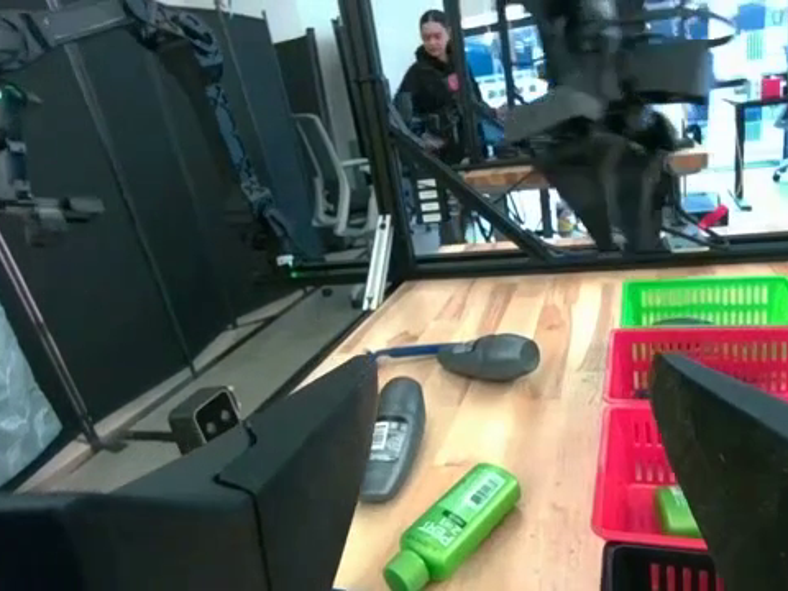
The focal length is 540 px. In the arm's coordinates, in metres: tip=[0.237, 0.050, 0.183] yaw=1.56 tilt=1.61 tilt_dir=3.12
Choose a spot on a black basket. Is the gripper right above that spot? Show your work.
Black basket: at (639, 567)
Going straight down, the gripper lands: below the image
Error right in the image: about 0.039 m
Error up in the image: about 0.093 m
Image right, in the arm's axes = (cos(yaw), sin(yaw)) = (cos(1.56), sin(1.56)) = (0.011, 1.000)
Image up, in the arm's axes = (-sin(yaw), cos(yaw)) = (-1.000, 0.011)
Move = error right * image right + error up * image up = 0.039 * (0.011, 1.000) + 0.093 * (-1.000, 0.011) = (-0.093, 0.040) m
Target = tip + move = (0.237, 0.050) + (-0.093, 0.040) = (0.144, 0.090) m
Length of the move = sqrt((-0.093)^2 + 0.040^2) = 0.101 m
Lined up (within 0.02 m)? 0.101 >= 0.02, so no
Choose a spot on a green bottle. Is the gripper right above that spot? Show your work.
Green bottle: at (442, 539)
Going straight down, the gripper lands: below the image
Error right in the image: about -0.059 m
Error up in the image: about 0.147 m
Image right, in the arm's axes = (cos(yaw), sin(yaw)) = (cos(1.56), sin(1.56)) = (0.011, 1.000)
Image up, in the arm's axes = (-sin(yaw), cos(yaw)) = (-1.000, 0.011)
Move = error right * image right + error up * image up = -0.059 * (0.011, 1.000) + 0.147 * (-1.000, 0.011) = (-0.148, -0.057) m
Target = tip + move = (0.237, 0.050) + (-0.148, -0.057) = (0.089, -0.007) m
Length of the move = sqrt((-0.148)^2 + (-0.057)^2) = 0.159 m
Lined up (within 0.02 m)? 0.159 >= 0.02, so no
